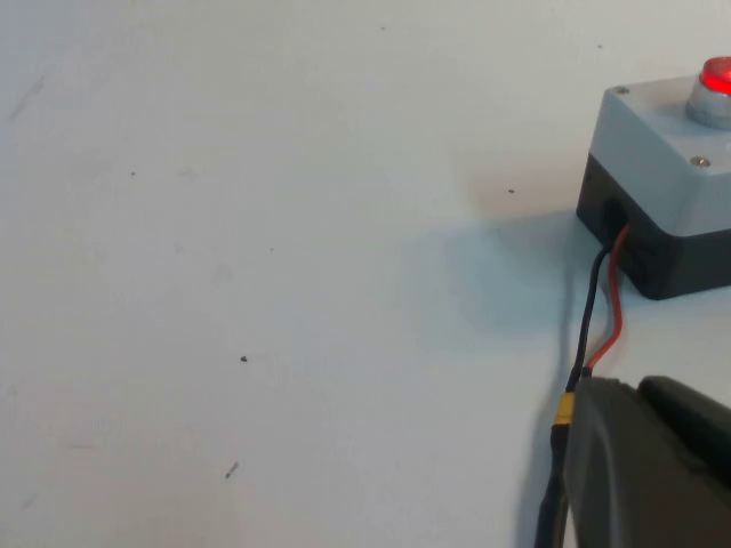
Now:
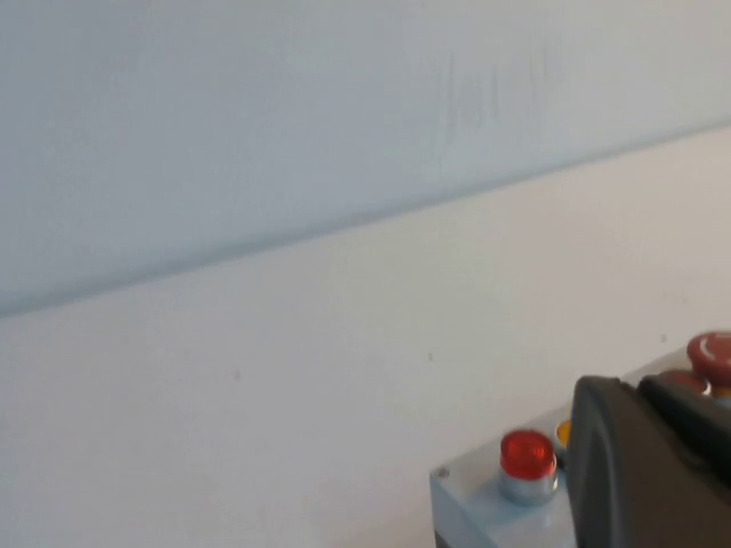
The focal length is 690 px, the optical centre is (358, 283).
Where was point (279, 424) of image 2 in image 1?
[425, 74]
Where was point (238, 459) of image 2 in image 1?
[378, 95]
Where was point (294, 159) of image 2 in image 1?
out of view
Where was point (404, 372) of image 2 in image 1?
[571, 52]
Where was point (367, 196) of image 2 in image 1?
out of view
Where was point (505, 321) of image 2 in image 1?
[698, 25]
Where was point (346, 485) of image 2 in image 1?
[489, 134]
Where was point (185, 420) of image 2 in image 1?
[328, 55]
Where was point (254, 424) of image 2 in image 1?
[398, 69]
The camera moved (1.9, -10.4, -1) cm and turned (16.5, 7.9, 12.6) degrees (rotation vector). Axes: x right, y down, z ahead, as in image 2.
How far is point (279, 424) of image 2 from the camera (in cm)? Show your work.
In image 1: (425, 74)
Lens distortion: small
Without the rotation = (425, 74) rotated by (-16.5, -7.9, -12.6) degrees = (305, 279)
Shift in y = 279 - 424 = -145 px
Pixels from centre = 279 - 283 = -4 px
Depth = (focal length · move down - pixels from centre · move ahead) / shift = (690 · (-10.4) - (-4) · (-1)) / (-145) = (-7176 - 4) / (-145) = -7180 / (-145) = 49.5 cm
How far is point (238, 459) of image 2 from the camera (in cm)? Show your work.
In image 1: (378, 95)
Lens distortion: small
Without the rotation = (378, 95) rotated by (-16.5, -7.9, -12.6) degrees = (265, 307)
Shift in y = 307 - 459 = -152 px
Pixels from centre = 307 - 283 = 24 px
Depth = (focal length · move down - pixels from centre · move ahead) / shift = (690 · (-10.4) - 24 · (-1)) / (-152) = (-7176 - (-24)) / (-152) = -7152 / (-152) = 47.1 cm
